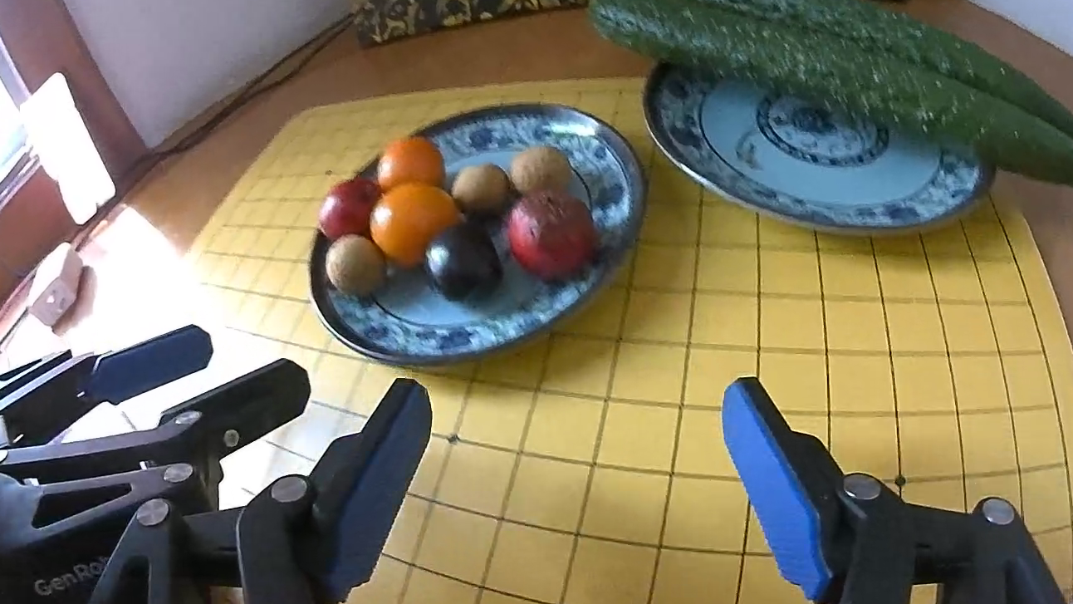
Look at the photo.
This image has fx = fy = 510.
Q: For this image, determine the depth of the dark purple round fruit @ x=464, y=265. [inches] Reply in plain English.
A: The camera sees the dark purple round fruit @ x=464, y=265 at a depth of 6.8 inches.
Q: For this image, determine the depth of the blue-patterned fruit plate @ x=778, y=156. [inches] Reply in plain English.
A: The camera sees the blue-patterned fruit plate @ x=778, y=156 at a depth of 8.3 inches.
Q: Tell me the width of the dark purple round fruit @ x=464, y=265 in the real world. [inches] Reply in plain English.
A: To grasp the dark purple round fruit @ x=464, y=265, the gripper must open about 1.0 inches.
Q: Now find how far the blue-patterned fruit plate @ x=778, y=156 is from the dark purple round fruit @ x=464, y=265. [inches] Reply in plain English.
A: As the crow flies, the dark purple round fruit @ x=464, y=265 to the blue-patterned fruit plate @ x=778, y=156 is 5.5 inches.
